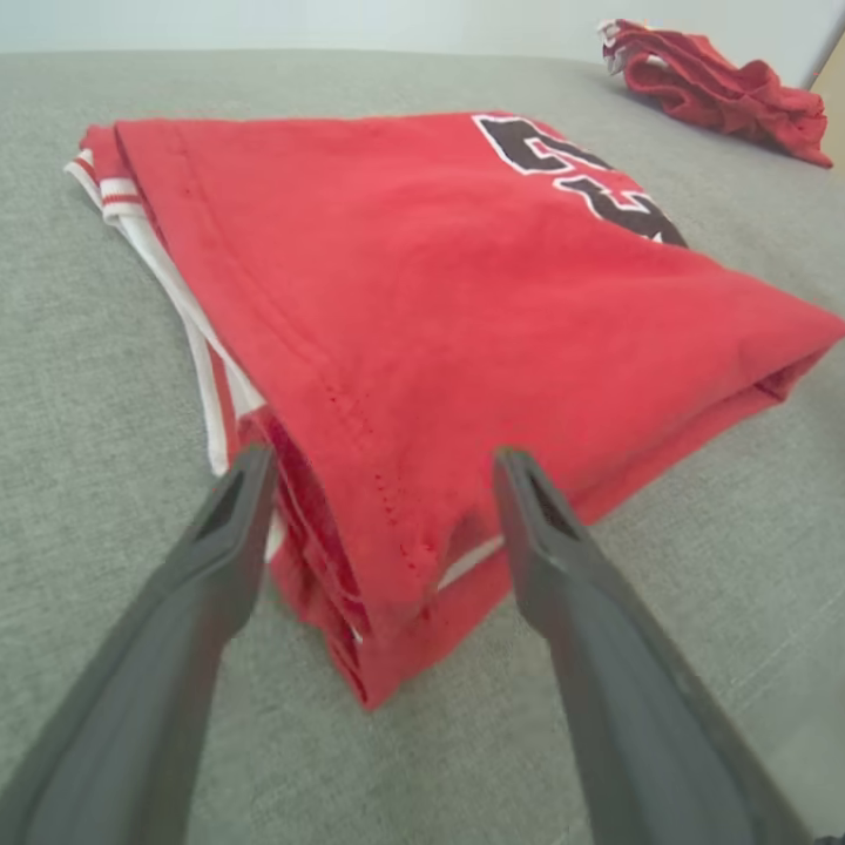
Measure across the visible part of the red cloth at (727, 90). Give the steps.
Physical span: about 18.9 cm
Opposite edges: (604, 50), (827, 122)
Span in the image = sqrt((827 - 604)^2 + (122 - 50)^2) = 234 px
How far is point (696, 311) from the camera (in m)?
0.176
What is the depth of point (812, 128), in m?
0.437
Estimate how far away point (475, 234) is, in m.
0.174
